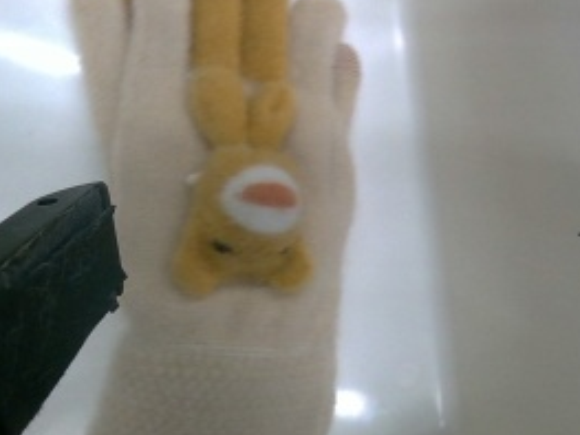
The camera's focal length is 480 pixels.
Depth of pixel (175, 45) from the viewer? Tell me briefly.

Pixel (175, 45) sits 6.1 inches from the camera.

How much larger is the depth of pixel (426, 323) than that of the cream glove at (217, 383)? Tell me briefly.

How much farther pixel (426, 323) is than the cream glove at (217, 383) from the camera: 2.8 inches.

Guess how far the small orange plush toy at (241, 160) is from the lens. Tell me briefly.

Looking through the camera, the small orange plush toy at (241, 160) is about 5.7 inches away.

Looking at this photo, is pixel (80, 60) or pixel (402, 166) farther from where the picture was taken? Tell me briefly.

In this photo, of pixel (80, 60) and pixel (402, 166), the more distant one is pixel (402, 166).

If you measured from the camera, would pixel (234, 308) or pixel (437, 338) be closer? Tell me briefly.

In the comparison between pixel (234, 308) and pixel (437, 338), the closer to the camera is pixel (234, 308).

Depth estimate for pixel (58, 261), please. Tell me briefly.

In this image, the depth of pixel (58, 261) is roughly 2.9 inches.

